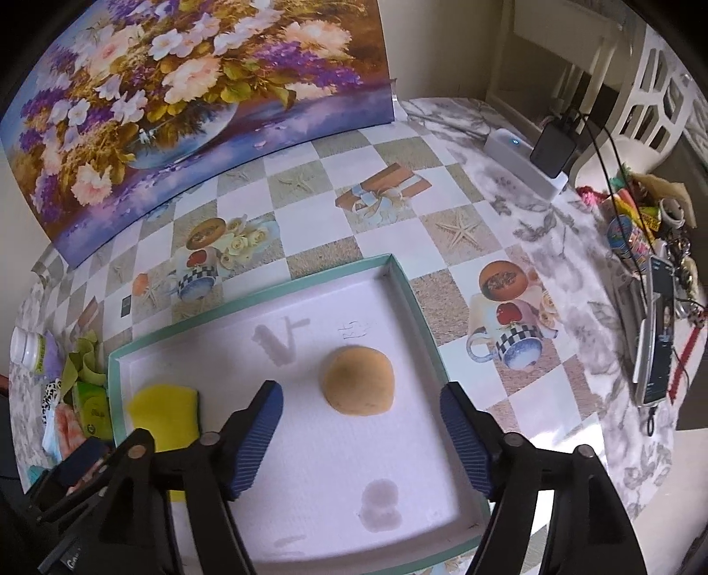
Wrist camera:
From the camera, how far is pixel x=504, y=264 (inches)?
I'd estimate 9 inches.
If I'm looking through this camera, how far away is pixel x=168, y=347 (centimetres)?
The depth is 21 centimetres.
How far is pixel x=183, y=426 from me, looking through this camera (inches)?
Close to 7 inches.
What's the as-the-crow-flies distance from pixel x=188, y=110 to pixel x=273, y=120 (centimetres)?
Just about 11 centimetres.
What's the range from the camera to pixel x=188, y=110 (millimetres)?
212 millimetres from the camera.
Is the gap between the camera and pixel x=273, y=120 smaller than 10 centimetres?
No.
